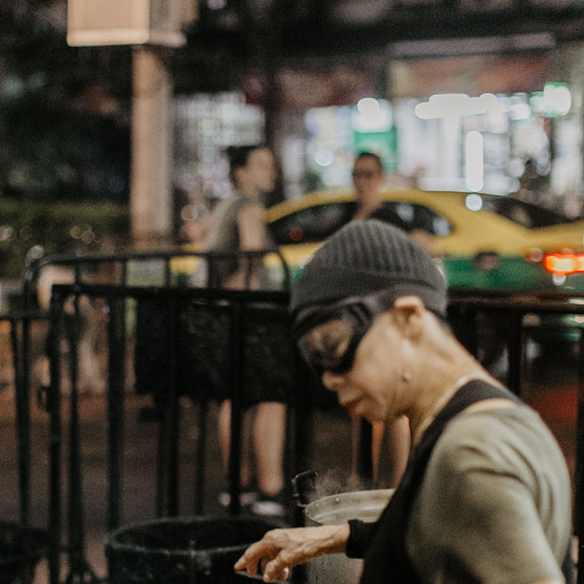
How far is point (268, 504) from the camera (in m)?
8.742
